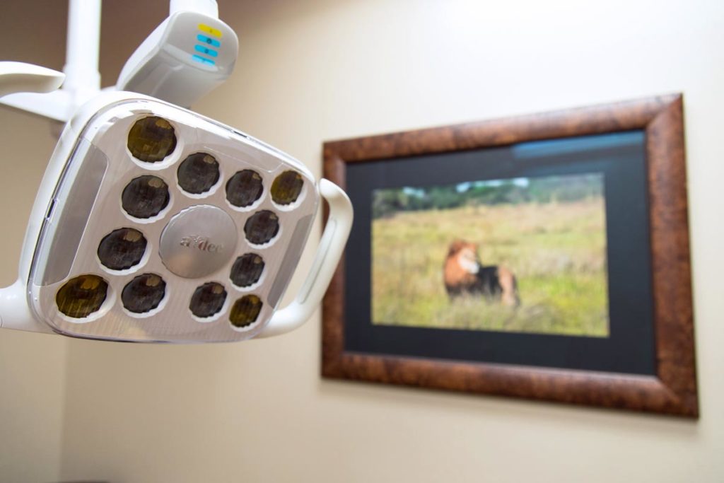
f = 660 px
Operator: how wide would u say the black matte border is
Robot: 1.9 ft
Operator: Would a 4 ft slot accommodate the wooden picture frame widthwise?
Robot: Yes
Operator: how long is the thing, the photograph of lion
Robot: 1.5 ft
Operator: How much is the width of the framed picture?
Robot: 2.2 ft
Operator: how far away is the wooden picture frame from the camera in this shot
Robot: 3.8 ft
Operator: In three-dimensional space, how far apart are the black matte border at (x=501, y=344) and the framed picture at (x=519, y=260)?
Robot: 0.6 ft
